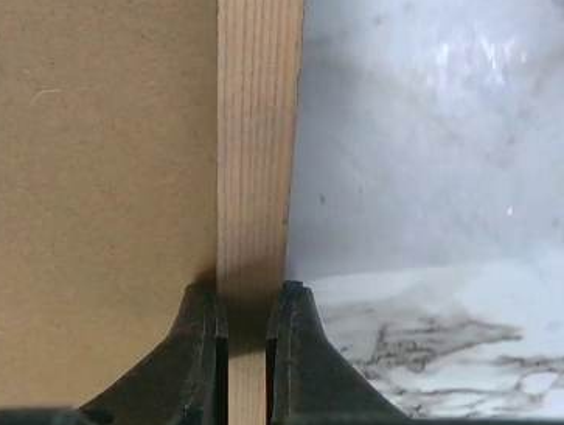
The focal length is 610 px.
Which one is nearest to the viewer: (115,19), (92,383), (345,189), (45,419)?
(45,419)

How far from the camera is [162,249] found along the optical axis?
0.150m

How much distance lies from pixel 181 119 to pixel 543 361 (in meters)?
0.122

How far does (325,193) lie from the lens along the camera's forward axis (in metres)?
0.146

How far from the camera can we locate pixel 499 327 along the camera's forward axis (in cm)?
16.6

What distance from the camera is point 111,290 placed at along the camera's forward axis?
0.157m

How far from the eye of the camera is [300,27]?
105 mm

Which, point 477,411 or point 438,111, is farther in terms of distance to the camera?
point 477,411

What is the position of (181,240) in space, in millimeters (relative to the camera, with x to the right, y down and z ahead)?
(-25, 7, 149)

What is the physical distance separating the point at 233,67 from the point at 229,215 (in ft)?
0.099

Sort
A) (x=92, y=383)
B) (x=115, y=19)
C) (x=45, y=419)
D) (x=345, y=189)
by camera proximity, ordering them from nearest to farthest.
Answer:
(x=45, y=419) < (x=115, y=19) < (x=345, y=189) < (x=92, y=383)

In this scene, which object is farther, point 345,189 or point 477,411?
point 477,411

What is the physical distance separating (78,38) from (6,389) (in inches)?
4.21

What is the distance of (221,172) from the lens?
4.66 inches

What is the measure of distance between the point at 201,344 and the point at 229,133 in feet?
0.128

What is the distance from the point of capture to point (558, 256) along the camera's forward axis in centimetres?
15.3

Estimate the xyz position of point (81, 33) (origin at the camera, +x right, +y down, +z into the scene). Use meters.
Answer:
(-0.041, -0.036, 0.124)

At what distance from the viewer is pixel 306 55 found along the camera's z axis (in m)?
0.128

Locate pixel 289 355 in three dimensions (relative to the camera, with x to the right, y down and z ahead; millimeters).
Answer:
(1, 23, 97)

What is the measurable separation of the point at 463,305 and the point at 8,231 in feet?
0.386

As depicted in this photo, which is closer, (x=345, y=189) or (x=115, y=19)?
(x=115, y=19)

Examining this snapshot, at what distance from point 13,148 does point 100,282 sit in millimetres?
40

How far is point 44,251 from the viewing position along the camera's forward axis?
0.493 ft
